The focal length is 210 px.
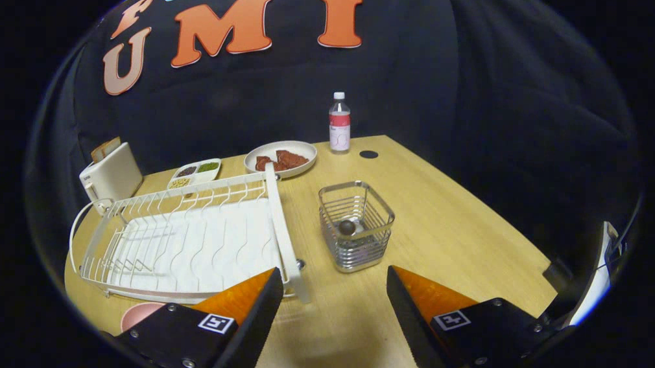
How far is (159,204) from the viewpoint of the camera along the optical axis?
0.37 meters

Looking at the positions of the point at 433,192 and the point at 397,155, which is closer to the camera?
the point at 433,192

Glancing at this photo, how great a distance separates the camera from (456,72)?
615 mm

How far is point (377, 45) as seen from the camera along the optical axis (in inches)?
22.09

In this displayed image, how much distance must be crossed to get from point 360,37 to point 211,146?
660 millimetres

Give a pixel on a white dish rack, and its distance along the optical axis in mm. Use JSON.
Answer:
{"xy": [183, 241], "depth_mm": 300}

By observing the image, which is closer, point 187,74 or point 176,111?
point 187,74

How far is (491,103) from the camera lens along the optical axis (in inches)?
21.87

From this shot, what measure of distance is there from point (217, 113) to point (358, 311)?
697mm

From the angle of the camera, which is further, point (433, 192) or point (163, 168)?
point (163, 168)

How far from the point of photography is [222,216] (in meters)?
0.36

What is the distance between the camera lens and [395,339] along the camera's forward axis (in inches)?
6.44

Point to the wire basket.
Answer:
(357, 225)

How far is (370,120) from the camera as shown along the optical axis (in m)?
0.73

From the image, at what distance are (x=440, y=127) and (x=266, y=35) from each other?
761 mm

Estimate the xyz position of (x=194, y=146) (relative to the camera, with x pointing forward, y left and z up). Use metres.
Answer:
(0.625, 0.461, 0.151)

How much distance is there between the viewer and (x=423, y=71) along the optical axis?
623 mm

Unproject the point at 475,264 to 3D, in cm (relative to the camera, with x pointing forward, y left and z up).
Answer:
(23.3, -21.5, -13.4)

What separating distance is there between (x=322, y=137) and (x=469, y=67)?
68.3 centimetres
